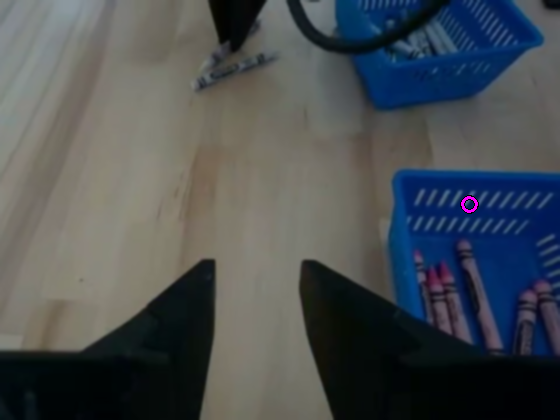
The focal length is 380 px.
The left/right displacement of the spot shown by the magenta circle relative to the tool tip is 137 mm right.
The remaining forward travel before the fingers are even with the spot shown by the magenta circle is 120 mm.
